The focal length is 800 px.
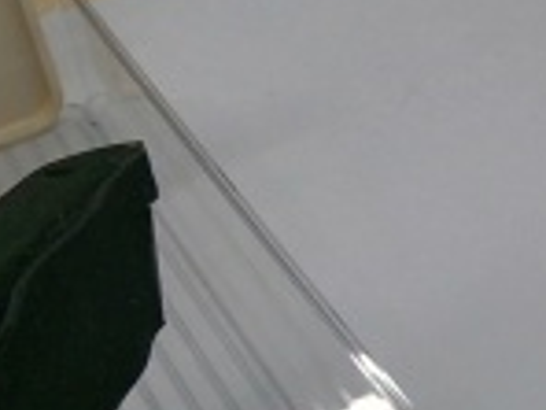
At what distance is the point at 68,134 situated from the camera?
0.353 meters

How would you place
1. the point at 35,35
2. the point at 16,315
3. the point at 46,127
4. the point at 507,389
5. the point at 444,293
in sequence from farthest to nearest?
the point at 46,127 → the point at 35,35 → the point at 444,293 → the point at 507,389 → the point at 16,315

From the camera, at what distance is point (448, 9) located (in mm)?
402

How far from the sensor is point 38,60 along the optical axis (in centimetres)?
33.4

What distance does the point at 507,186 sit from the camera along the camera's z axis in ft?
1.051

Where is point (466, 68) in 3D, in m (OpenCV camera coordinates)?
(0.092, -0.065, 0.371)

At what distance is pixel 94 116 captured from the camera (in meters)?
0.359

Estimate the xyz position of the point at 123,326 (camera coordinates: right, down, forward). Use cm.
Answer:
(-1.6, 1.4, 9.5)

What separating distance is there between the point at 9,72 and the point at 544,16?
25.2 cm

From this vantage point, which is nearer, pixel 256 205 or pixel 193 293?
pixel 193 293

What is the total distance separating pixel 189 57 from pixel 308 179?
0.311 ft

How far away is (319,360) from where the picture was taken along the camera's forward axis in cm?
27.4

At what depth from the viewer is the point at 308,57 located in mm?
381

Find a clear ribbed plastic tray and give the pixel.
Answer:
(208, 367)

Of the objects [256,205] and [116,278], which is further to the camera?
[256,205]

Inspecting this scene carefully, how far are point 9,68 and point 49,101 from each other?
0.074 feet

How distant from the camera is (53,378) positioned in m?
0.081

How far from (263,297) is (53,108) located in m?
0.124
